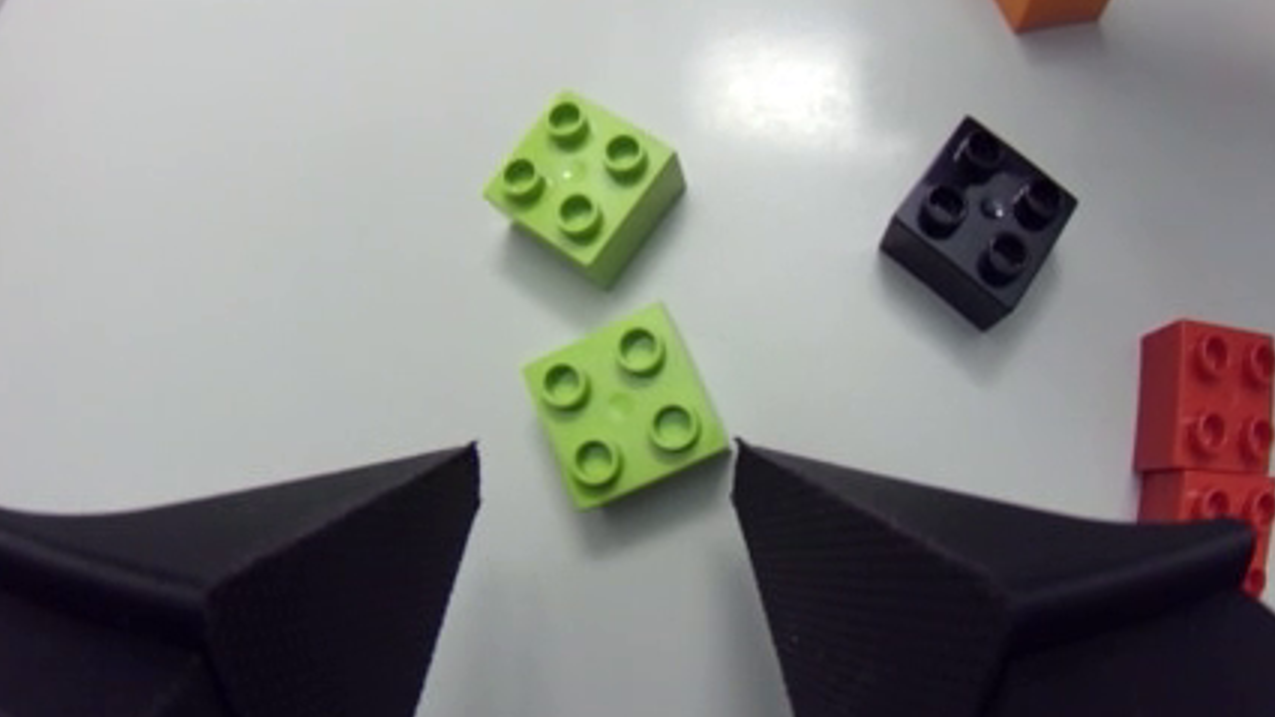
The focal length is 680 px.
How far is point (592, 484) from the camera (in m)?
0.124
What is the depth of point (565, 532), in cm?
14.3
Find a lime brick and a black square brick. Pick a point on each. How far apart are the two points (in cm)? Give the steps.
Lime brick: at (628, 403), depth ≈ 12.8 cm
Black square brick: at (985, 217), depth ≈ 12.3 cm
Gap in the image plane ≈ 8.1 cm
Depth gap = 12.8 − 12.3 = 0.5 cm
Distance = √(gap in the image plane² + depth gap²) = √(8.1² + 0.5²) = 8.1 cm
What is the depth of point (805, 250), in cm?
14.8
